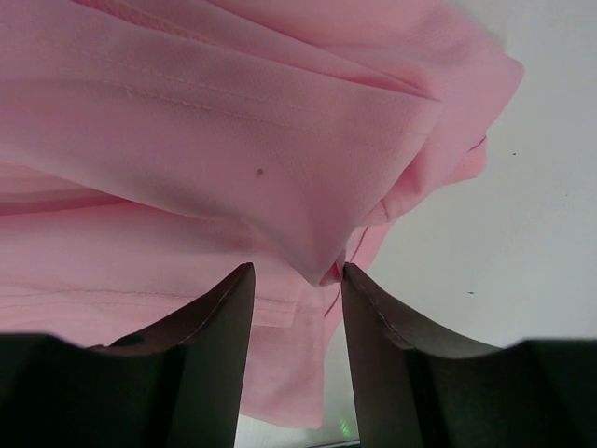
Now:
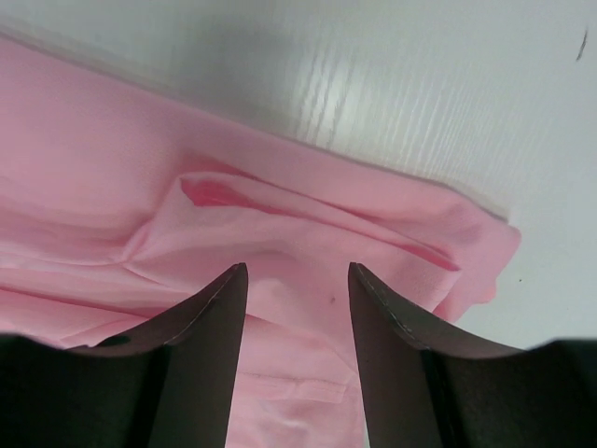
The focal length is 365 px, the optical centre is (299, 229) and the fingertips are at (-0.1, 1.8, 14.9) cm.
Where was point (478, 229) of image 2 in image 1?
[466, 46]
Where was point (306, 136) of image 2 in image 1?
out of view
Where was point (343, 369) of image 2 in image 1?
[290, 280]
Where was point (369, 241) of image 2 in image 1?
[303, 74]
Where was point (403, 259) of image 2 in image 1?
[355, 98]
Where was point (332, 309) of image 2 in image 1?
[260, 184]
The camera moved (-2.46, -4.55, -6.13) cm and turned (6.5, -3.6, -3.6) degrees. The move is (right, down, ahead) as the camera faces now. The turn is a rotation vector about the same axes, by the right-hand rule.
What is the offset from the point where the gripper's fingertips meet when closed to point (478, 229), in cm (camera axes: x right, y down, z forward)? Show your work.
In image 1: (466, 46)
Lens distortion: small
Corrected for the turn = (466, 46) rotated by (-6.5, 3.6, 3.6) degrees = (496, 102)
Parallax in y = 102 − 229 = -127 px
Pixels from centre = 102 − 229 = -127 px
Depth = (focal length × move down − pixels from centre × move ahead) / parallax = (365 × (-4.55) − (-127) × (-6.13)) / (-127) = (-1660.75 − 778.51) / (-127) = -2439.26 / (-127) = 19.2 cm
Right of the camera = (x − centre x) × depth / focal length = (478 − 299) × 19.2 / 365 = 9.4 cm
Down from the camera = (y − centre y) × depth / focal length = (229 − 229) × 19.2 / 365 = 0.0 cm
Offset = (right, down, depth) − fingertips = (9.4, 0.0, 19.2) − (-0.1, 1.8, 14.9) = (9.5, -1.8, 4.3) cm
Between the fingers? no
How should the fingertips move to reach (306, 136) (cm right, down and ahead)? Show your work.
In image 1: out of view, so can't triangulate
Estimated depth ≈ 17.2 cm
Right of the camera = (x − centre x) × depth / focal length = (306 − 299) × 17.2 / 365 = 0.3 cm
Down from the camera = (y − centre y) × depth / focal length = (136 − 229) × 17.2 / 365 = -4.4 cm
Offset = (right, down, depth) − fingertips = (0.3, -4.4, 17.2) − (-0.1, 1.8, 14.9) = (0.4, -6.2, 2.3) cm
Between the fingers? no
